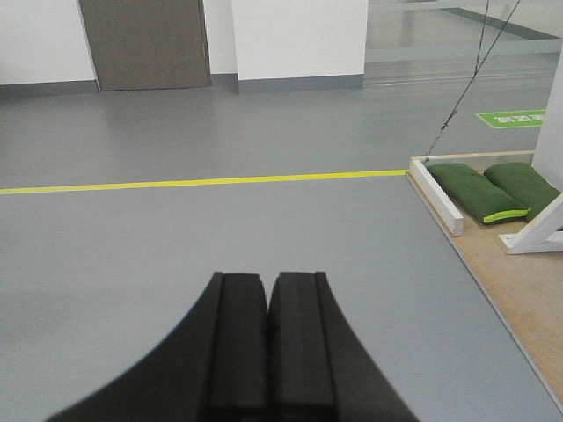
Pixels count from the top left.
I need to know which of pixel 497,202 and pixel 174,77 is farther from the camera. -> pixel 174,77
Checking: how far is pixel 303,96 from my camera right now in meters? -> 3.19
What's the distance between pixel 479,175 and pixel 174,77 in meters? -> 2.50
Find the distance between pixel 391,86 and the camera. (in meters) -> 3.27
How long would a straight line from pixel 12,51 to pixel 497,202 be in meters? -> 3.54
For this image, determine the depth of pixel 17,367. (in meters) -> 1.19
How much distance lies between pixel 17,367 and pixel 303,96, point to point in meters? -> 2.50
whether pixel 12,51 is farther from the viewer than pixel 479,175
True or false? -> true
